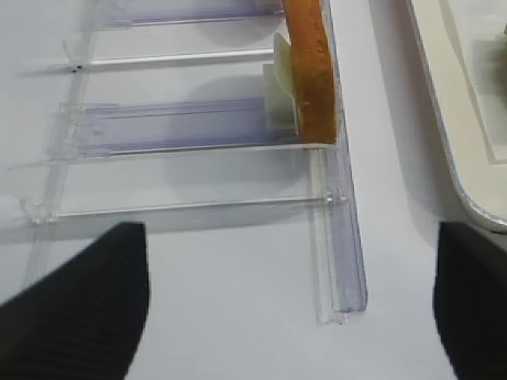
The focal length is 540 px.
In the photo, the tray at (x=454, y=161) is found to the right of the gripper.
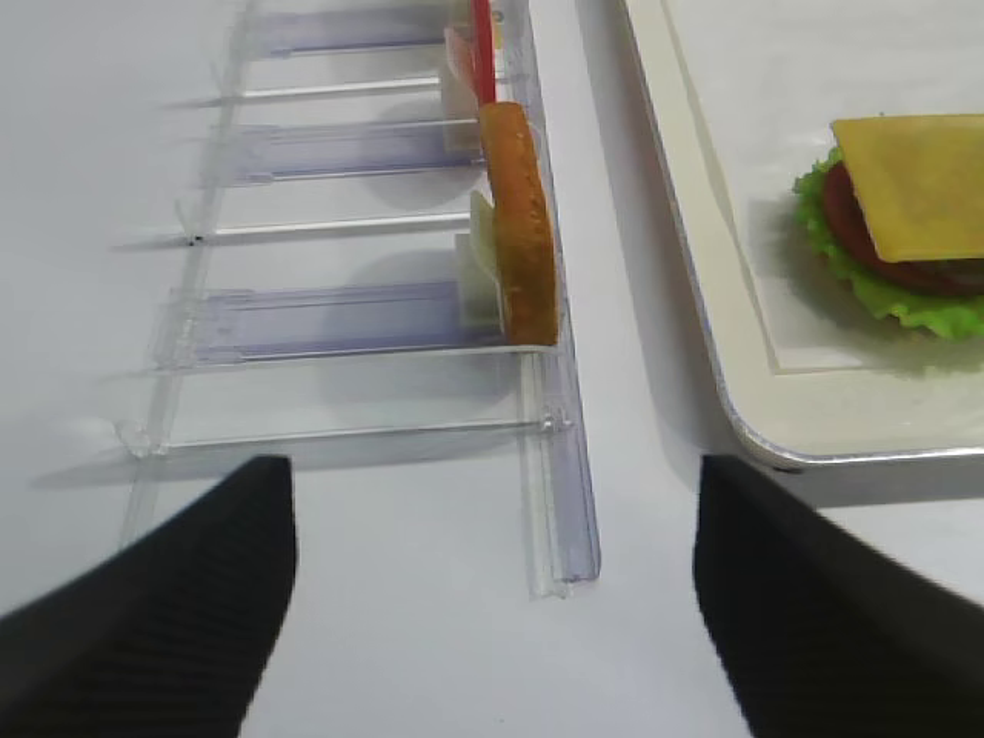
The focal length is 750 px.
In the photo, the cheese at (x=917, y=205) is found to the right of the gripper.
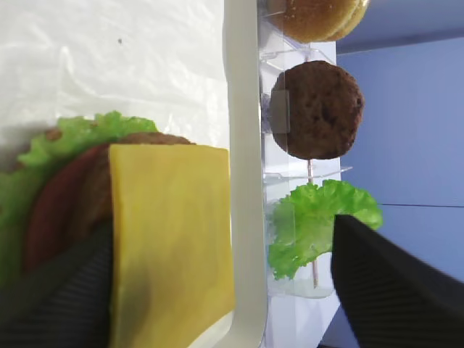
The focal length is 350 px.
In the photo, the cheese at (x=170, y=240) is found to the left of the gripper.
